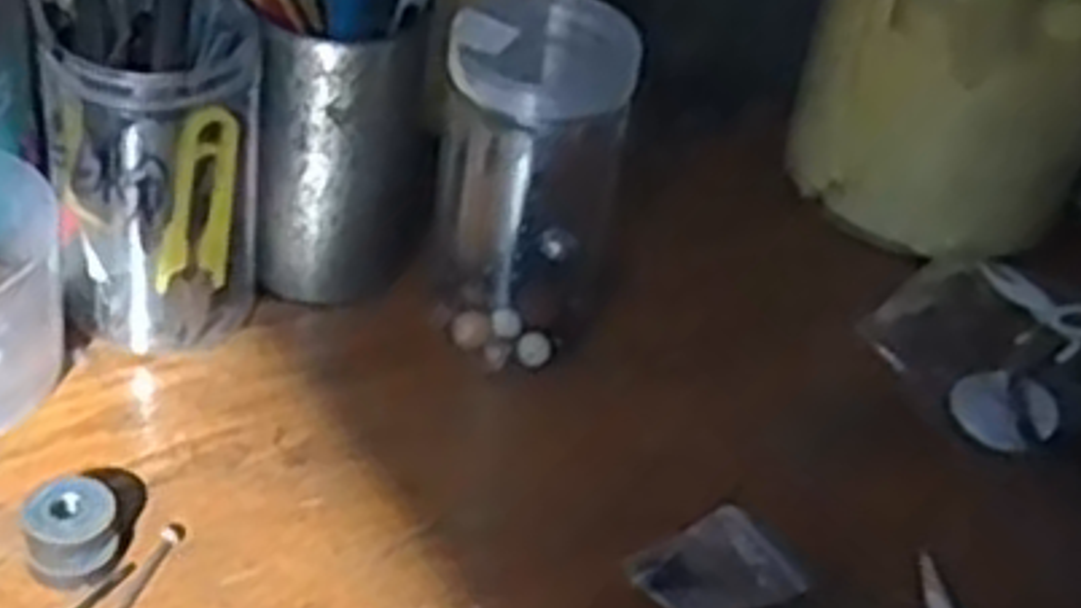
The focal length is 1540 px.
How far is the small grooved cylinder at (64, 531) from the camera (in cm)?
49.2
